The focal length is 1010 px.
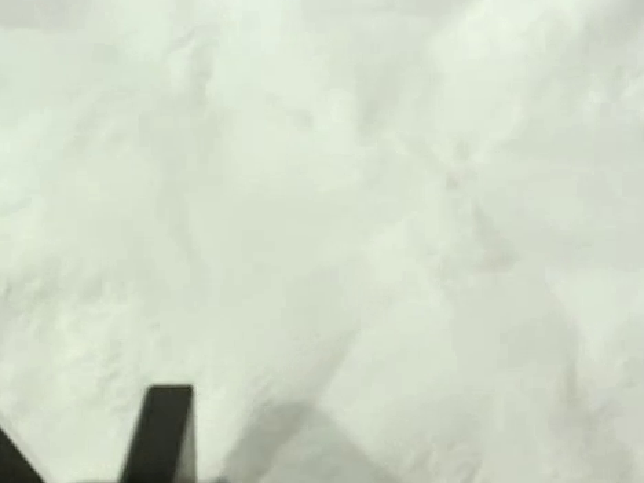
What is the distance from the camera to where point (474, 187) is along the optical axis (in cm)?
19.5

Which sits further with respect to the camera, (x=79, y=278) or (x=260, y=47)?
(x=260, y=47)

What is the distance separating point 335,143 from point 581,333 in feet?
0.191

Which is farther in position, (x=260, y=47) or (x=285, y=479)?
(x=260, y=47)

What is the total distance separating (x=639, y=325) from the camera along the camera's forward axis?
18.4cm

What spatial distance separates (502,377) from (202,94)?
0.262 ft

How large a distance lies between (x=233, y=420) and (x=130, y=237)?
0.133 ft

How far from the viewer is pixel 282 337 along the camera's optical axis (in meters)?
0.182

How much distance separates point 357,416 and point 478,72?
74 mm

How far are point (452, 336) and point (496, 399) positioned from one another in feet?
0.045

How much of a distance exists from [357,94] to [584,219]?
0.163ft

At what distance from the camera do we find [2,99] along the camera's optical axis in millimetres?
199

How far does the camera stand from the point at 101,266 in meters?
0.186

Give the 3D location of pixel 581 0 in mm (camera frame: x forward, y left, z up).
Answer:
(211, -52, 48)

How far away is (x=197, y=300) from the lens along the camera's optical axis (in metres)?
0.184

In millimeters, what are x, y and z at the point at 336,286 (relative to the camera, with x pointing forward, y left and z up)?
(186, -3, -9)

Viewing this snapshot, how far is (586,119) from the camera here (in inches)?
7.92

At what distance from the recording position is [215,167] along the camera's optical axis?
195 mm

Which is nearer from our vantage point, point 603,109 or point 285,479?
point 285,479

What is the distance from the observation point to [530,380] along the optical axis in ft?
0.590

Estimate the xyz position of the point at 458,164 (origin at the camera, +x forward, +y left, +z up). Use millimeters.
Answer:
(196, -26, 14)
